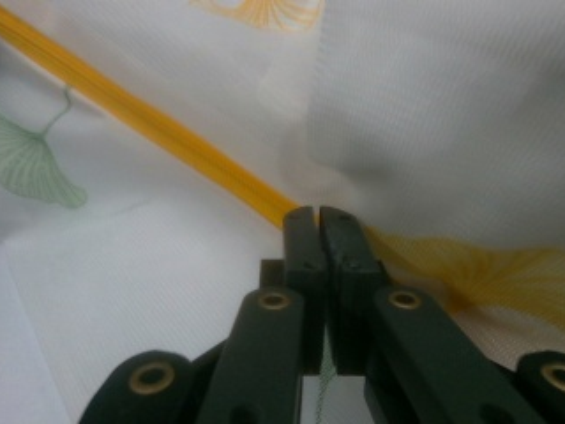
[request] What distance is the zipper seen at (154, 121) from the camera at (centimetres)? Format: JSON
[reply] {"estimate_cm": 13.0}
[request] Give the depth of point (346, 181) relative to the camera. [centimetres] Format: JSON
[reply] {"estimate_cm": 9.7}
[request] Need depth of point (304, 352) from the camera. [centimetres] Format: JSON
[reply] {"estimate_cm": 7.4}
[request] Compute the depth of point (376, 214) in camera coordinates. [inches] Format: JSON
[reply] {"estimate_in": 3.8}
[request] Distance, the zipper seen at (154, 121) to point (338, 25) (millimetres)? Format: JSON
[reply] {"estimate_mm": 72}
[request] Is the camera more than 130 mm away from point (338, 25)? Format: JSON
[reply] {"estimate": false}
